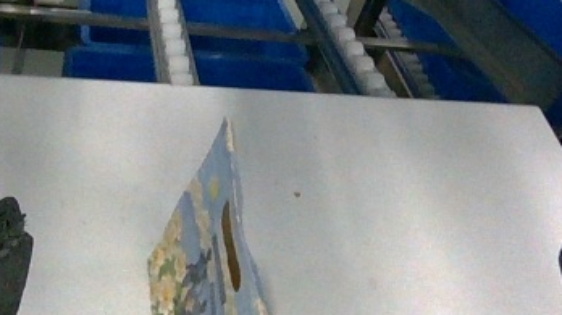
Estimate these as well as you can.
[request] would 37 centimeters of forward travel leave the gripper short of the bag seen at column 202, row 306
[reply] no
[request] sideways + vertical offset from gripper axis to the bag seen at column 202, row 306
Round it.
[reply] It's 3 centimeters left and 20 centimeters down in the gripper's frame.
